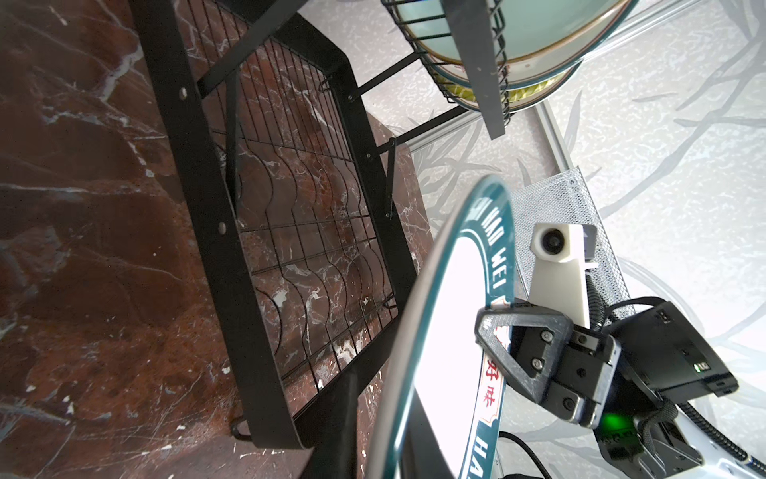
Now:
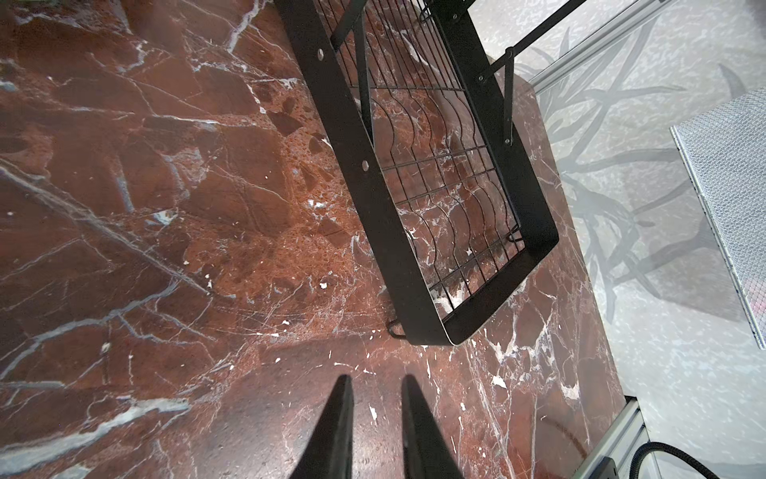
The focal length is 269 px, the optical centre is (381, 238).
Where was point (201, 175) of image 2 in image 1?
[58, 262]
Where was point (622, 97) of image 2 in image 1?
[467, 168]
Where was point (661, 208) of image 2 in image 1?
hidden
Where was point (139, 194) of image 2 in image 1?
out of view
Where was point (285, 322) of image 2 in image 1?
[180, 427]
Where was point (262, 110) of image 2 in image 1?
[149, 173]
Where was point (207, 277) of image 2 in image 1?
[67, 400]
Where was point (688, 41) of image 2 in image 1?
[501, 139]
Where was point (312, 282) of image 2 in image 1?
[213, 369]
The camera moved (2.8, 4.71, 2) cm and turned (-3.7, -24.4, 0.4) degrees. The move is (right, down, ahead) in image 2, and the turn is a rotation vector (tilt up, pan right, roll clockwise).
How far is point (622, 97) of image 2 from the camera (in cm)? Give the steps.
Match in image 1: (467, 168)
Lens distortion: small, but non-square pixels can throw off triangulation
Depth by eye: about 59.6 cm
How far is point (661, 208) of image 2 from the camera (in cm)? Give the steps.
Match in image 1: hidden, so can't triangulate
Depth by eye: about 54.9 cm
